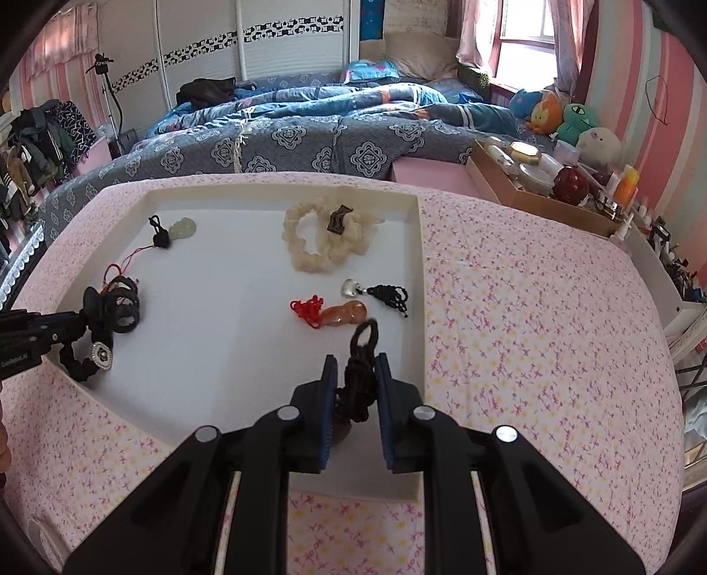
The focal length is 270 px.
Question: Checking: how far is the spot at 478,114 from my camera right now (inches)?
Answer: It's about 26.3 in away.

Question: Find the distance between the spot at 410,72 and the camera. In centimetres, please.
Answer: That's 160.1 cm.

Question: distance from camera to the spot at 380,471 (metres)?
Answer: Roughly 0.129 m from the viewpoint.

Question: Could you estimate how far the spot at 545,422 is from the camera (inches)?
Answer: About 5.5 in from the camera.

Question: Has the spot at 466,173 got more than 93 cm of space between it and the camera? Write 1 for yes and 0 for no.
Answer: 0

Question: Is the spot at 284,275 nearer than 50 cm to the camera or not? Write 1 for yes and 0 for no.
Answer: 1

